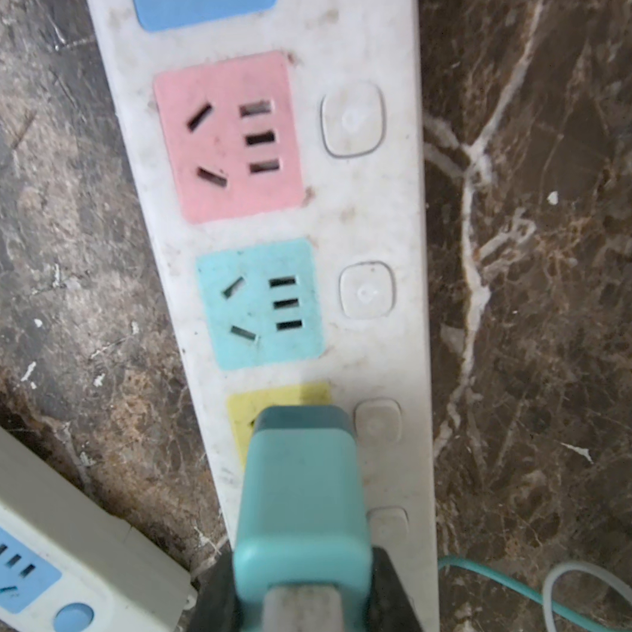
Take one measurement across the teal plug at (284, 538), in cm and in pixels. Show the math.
True span ≈ 2.5 cm
Edges: (236, 536), (371, 543)
Span in pixels = √((371 − 236)² + (543 − 536)²) = 135 px
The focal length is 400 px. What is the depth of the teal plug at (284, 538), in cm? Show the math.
Depth = focal length × true span ÷ span in pixels = 400 × 2.5 ÷ 135 = 7.4 cm
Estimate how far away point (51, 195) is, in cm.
13.7
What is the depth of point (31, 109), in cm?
12.8
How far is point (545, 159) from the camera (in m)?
0.134
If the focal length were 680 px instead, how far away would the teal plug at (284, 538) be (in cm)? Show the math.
Depth = focal length × true span ÷ span in pixels = 680 × 2.5 ÷ 135 = 12.6 cm
